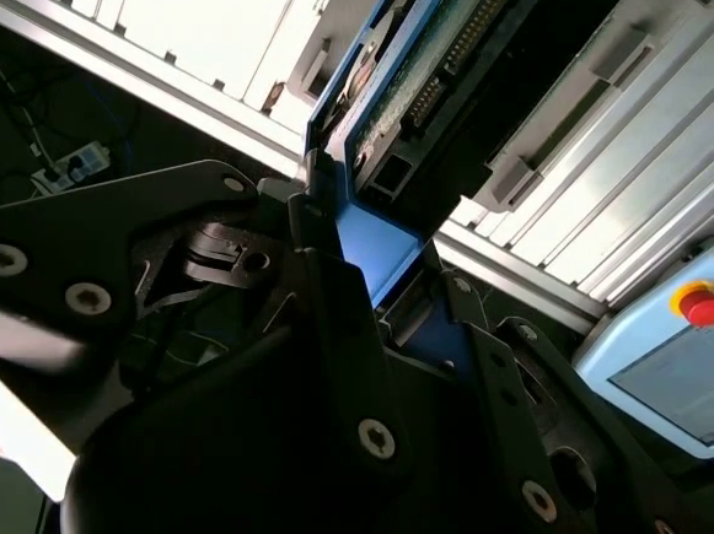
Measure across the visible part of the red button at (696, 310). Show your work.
Actual size ≈ 2.8 cm
Endpoints: (696, 291), (696, 325)
Apparent size = 325 − 291 = 34 px
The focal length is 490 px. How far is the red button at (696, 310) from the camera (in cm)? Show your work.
Depth = focal length × actual size / apparent size = 490 × 2.8 / 34 = 40.4 cm
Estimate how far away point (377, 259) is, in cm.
13.0
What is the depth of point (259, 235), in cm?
10.9
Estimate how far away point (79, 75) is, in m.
1.176
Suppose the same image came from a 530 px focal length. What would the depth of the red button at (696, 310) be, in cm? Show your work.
Depth = focal length × actual size / apparent size = 530 × 2.8 / 34 = 43.6 cm
